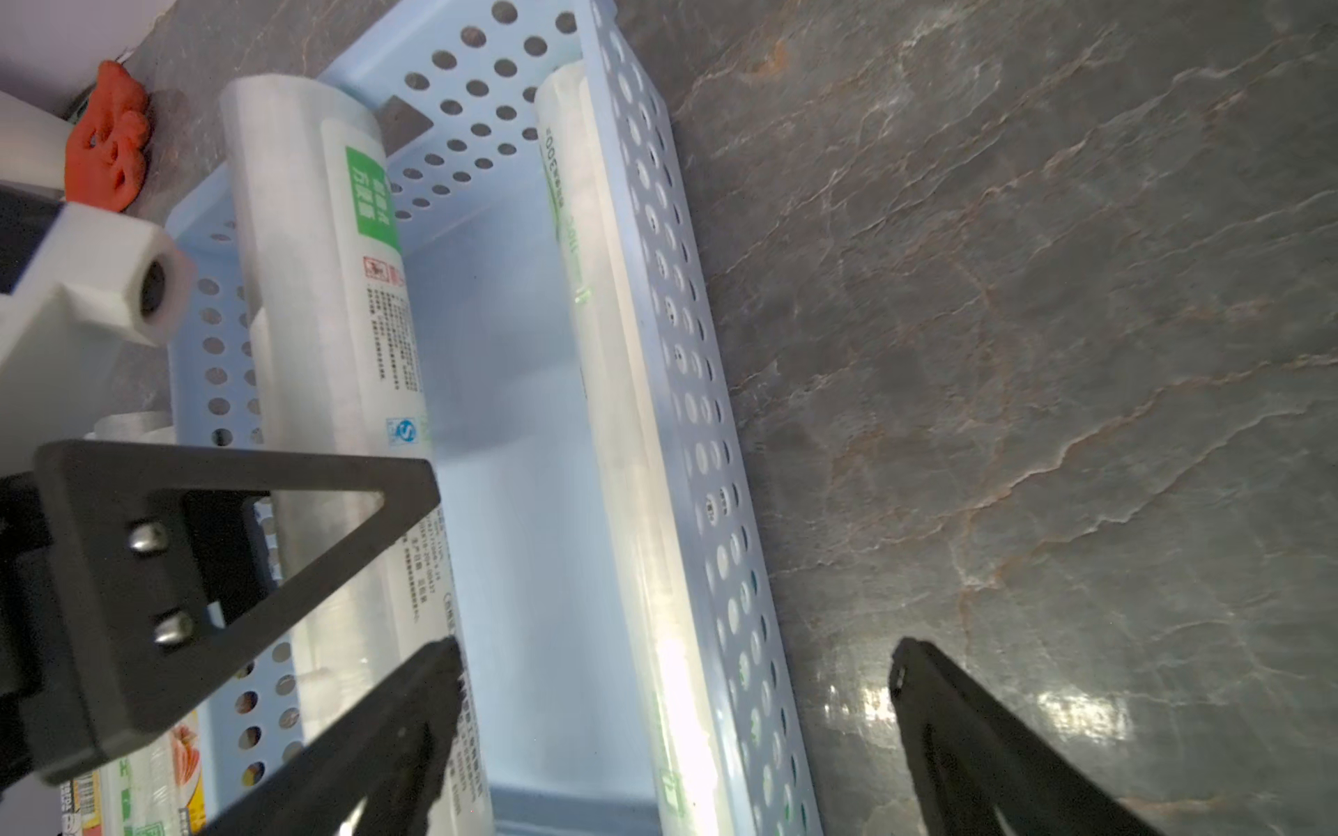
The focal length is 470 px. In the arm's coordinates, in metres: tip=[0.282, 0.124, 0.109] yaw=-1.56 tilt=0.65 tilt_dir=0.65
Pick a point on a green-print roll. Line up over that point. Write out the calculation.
Green-print roll: at (318, 326)
Going straight down, the gripper lands at: (722, 619)
Offset right in the image ~ -0.127 m
Offset up in the image ~ 0.076 m
Image right, in the arm's axes = (cos(yaw), sin(yaw)) = (cos(-1.56), sin(-1.56)) = (0.011, -1.000)
Image up, in the arm's axes = (-sin(yaw), cos(yaw)) = (1.000, 0.011)
Move = offset right * image right + offset up * image up = -0.127 * (0.011, -1.000) + 0.076 * (1.000, 0.011) = (0.075, 0.128) m
New position = tip + move = (0.282, 0.124) + (0.075, 0.128) = (0.357, 0.252) m
Distance to move = sqrt(0.075**2 + 0.128**2) = 0.148 m
Lined up already (within 0.02 m)? 0.148 >= 0.02, so no
